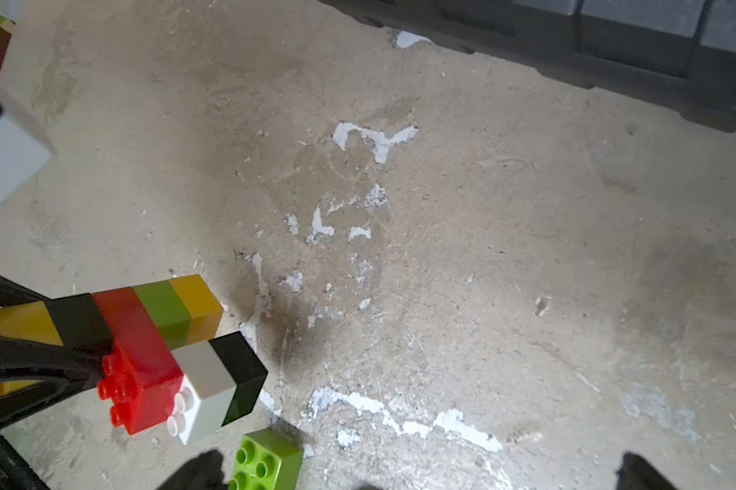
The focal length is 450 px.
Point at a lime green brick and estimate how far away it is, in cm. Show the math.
Location: (269, 459)
Opposite edges: (235, 466), (296, 481)
Span in the image = √((296 − 235)² + (481 − 466)²) = 63 px
Physical span ≈ 3.5 cm
Distance from the camera = focal length × physical span ÷ span in the image = 450 × 3.5 ÷ 63 = 25.0 cm
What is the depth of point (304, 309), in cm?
27.9
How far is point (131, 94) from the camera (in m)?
0.403
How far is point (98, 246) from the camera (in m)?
0.390
